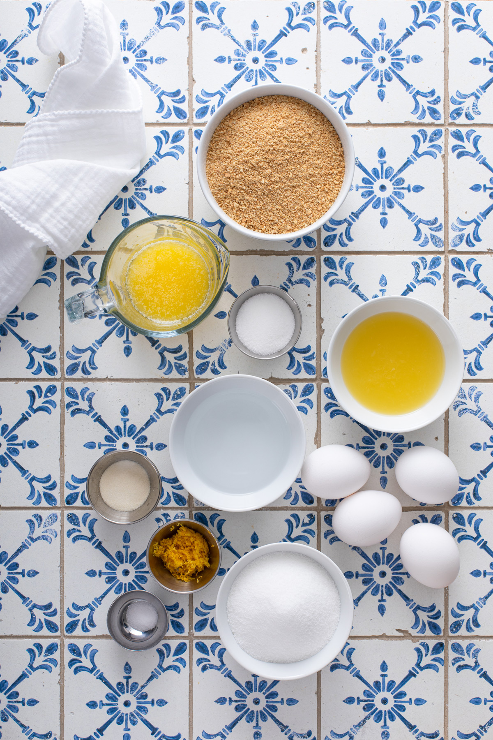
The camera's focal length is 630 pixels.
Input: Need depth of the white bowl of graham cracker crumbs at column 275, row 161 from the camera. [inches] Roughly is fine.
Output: around 19 in
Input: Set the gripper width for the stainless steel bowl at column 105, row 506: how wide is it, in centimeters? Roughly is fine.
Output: around 6 cm
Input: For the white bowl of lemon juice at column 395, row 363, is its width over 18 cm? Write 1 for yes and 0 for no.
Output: 0
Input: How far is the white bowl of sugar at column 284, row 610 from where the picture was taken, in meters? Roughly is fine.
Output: around 0.47 m
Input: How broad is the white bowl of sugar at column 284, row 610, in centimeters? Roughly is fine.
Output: around 11 cm
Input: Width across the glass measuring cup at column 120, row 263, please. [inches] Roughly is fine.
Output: around 3 in
